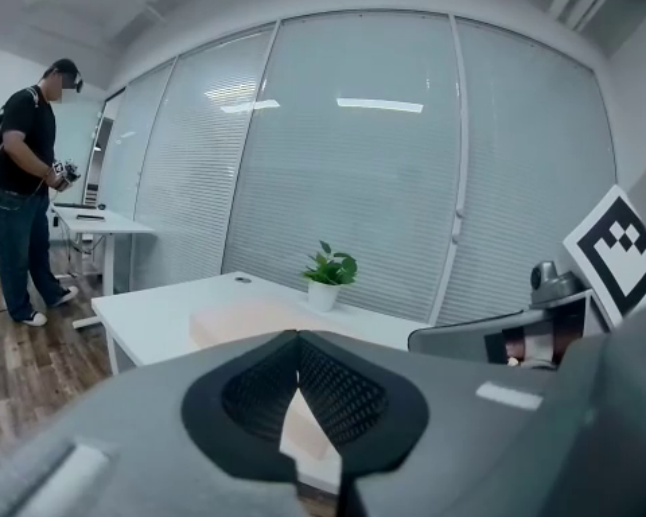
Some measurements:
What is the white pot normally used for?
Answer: It is used to hold a growing plant.
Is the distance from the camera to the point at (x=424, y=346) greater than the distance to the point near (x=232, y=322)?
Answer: No.
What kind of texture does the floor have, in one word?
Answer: Wooden
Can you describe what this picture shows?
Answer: A gripper is in front of a white table with a small potted plant on it, while a person in dark clothes stands by another table at the left of an office with large glass panels.
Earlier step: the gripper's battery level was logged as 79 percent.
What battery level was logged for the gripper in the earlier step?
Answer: 79 percent
